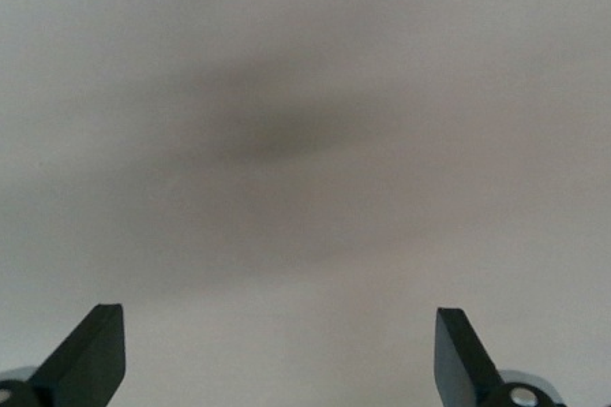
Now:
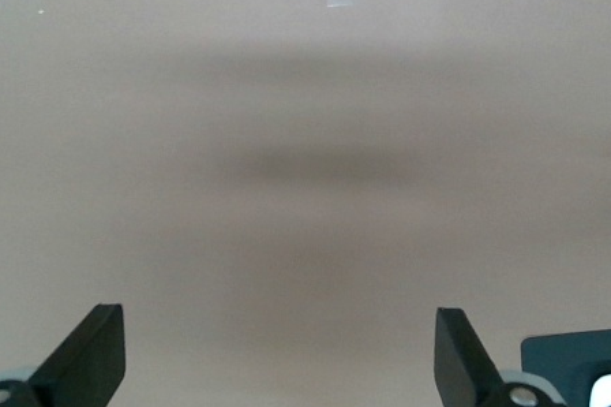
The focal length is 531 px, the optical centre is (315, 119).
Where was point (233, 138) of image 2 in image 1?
[243, 164]
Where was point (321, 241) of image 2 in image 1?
[390, 258]
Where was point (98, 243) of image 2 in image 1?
hidden
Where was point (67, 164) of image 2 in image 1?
[19, 253]
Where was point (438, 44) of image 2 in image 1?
out of view
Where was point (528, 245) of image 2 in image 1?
out of view
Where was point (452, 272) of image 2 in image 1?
[562, 251]
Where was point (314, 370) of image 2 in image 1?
[408, 395]
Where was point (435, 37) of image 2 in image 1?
out of view
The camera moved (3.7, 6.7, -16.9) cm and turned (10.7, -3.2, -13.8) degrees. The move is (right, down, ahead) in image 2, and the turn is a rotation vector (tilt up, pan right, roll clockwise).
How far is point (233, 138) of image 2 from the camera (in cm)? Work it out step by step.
Same point in image 1: (243, 164)
Lens distortion: small
With the camera's turn undone = (243, 164) rotated by (-10.7, 3.2, 13.8) degrees = (250, 249)
Parallax in y = 249 - 138 = 111 px
Pixels from centre = 249 - 119 = 130 px
Depth = (focal length * move down - pixels from centre * move ahead) / parallax = (531 * 6.7 - 130 * (-16.9)) / 111 = (3557.7 - (-2197)) / 111 = 5754.7 / 111 = 51.8 cm
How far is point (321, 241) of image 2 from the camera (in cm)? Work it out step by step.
Same point in image 1: (390, 258)
Lens distortion: small
With the camera's turn undone = (390, 258) rotated by (-10.7, 3.2, 13.8) degrees = (376, 391)
Parallax in y = 391 - 241 = 150 px
Pixels from centre = 391 - 119 = 272 px
Depth = (focal length * move down - pixels from centre * move ahead) / parallax = (531 * 6.7 - 272 * (-16.9)) / 150 = (3557.7 - (-4596.8)) / 150 = 8154.5 / 150 = 54.4 cm
